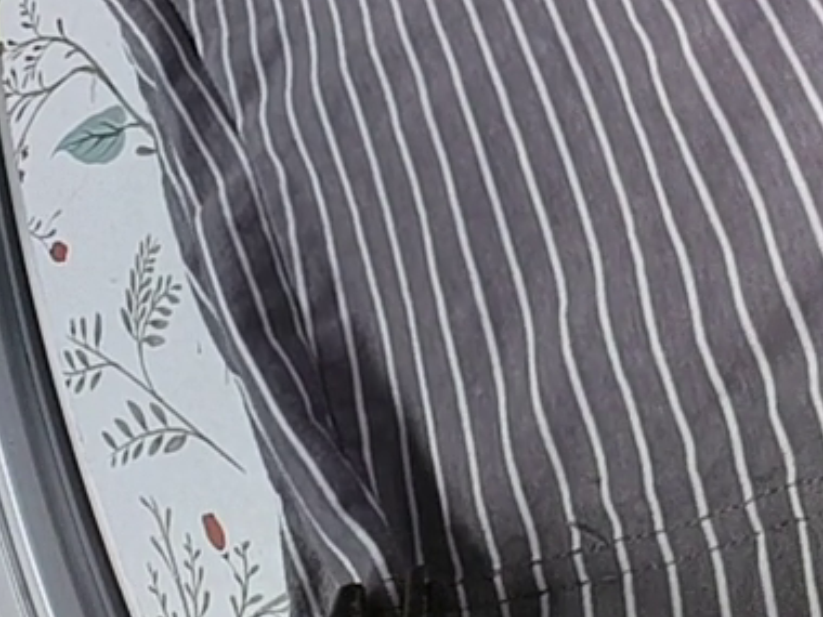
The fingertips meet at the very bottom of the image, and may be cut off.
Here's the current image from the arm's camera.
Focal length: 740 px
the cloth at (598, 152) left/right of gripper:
right
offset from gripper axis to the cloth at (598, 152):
0.031m to the right; 0.053m up
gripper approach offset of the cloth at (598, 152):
0.040m
